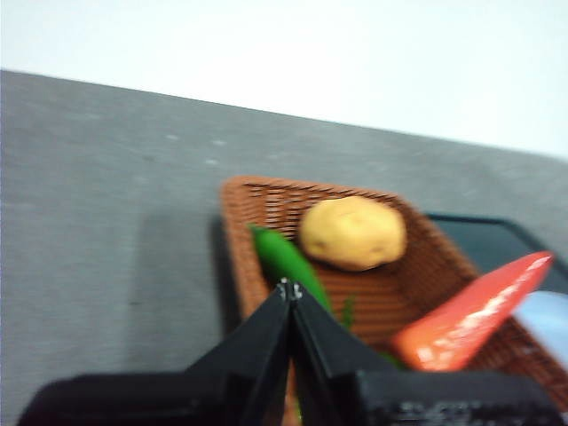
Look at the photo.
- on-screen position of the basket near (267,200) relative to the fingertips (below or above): Above
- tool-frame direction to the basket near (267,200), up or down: Down
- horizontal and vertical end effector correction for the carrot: Right 11.5 cm, then down 7.8 cm
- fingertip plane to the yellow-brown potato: 19.1 cm
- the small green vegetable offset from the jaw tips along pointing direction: 15.9 cm
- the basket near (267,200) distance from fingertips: 24.5 cm
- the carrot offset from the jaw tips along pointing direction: 10.5 cm
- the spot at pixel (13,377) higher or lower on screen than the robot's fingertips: Lower
